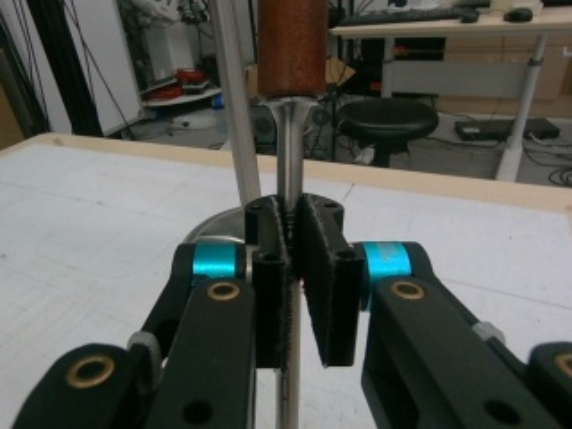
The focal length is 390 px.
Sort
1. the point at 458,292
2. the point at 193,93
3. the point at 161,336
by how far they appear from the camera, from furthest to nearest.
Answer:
the point at 193,93
the point at 458,292
the point at 161,336

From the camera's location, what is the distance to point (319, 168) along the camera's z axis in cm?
49.9

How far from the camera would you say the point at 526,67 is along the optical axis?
1.658 metres

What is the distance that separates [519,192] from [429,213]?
124mm

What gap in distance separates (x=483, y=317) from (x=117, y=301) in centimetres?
27.5

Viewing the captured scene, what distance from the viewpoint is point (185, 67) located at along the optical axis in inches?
126.07

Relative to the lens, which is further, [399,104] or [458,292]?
[399,104]

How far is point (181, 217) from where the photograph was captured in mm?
416

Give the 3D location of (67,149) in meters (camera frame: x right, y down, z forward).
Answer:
(-0.375, -0.112, 0.631)

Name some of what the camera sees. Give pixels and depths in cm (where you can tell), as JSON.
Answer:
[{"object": "handle", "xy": [292, 45], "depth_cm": 9.7}, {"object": "tall pole", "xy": [235, 115]}]

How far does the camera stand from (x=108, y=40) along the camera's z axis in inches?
97.76

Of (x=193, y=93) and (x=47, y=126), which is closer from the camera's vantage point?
(x=47, y=126)

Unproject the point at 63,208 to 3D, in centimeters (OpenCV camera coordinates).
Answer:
(-27.4, -0.8, 45.4)

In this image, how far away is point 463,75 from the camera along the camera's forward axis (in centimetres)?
181.1

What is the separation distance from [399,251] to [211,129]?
2.700 meters

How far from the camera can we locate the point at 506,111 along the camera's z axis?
7.448 feet

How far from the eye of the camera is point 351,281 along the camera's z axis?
0.261ft

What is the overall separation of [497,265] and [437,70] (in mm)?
1756
